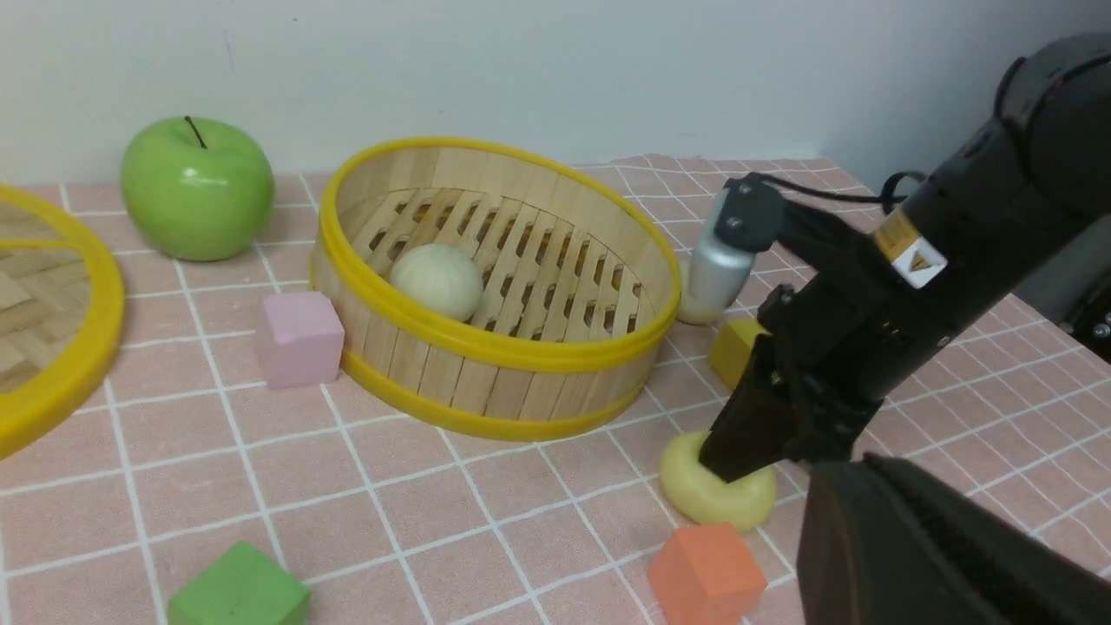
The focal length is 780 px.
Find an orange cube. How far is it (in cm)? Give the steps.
Position in the image: (707, 580)
Opposite edges: (658, 600), (750, 554)
Span in pixels = √((750 − 658)² + (600 − 554)²) = 103 px
Actual span ≈ 4.9 cm
Distance from the camera = focal length × actual span / span in pixels = 780 × 4.9 / 103 = 37.1 cm
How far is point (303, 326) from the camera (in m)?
0.40
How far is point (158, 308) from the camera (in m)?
0.42
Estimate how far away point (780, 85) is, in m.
0.81
